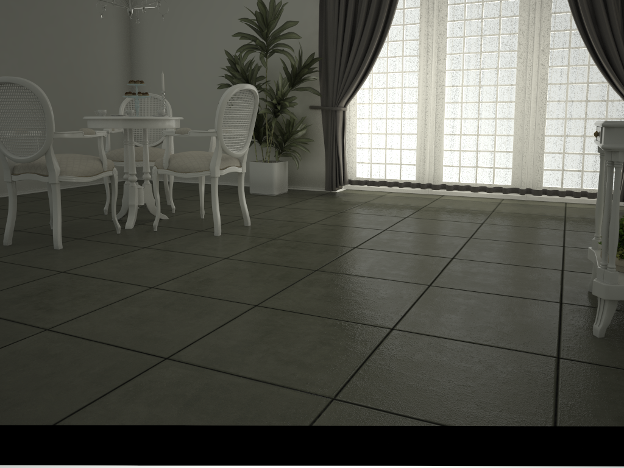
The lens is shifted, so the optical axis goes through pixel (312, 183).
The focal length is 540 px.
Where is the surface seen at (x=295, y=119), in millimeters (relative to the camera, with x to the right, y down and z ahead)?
(-172, -674, 5720)

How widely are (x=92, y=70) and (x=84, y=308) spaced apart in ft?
16.6

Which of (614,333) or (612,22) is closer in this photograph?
(614,333)

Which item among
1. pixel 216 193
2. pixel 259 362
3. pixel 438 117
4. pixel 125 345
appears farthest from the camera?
pixel 438 117

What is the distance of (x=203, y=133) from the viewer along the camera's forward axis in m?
3.67

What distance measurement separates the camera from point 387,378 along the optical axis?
1.69 meters

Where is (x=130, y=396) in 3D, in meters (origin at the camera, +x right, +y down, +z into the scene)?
(-0.53, 0.62, 1.57)

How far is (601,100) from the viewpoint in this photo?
480 centimetres

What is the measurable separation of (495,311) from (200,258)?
1673 mm

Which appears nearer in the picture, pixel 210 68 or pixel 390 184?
pixel 390 184

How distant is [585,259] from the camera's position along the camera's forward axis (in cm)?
314

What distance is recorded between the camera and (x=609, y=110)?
485 centimetres

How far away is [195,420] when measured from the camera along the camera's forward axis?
145cm

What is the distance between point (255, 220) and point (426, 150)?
2.11m

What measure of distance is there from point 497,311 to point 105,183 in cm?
345

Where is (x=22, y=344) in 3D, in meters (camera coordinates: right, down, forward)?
(-1.04, 0.58, 1.94)

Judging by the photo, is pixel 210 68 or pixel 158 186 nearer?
pixel 158 186

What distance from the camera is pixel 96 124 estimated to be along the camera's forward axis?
389 cm

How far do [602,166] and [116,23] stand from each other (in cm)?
625

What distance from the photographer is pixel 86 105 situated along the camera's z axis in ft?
21.7

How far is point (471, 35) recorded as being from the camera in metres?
5.25

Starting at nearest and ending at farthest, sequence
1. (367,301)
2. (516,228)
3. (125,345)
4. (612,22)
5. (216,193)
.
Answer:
(125,345)
(367,301)
(216,193)
(516,228)
(612,22)

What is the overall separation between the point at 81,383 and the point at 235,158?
8.14 ft
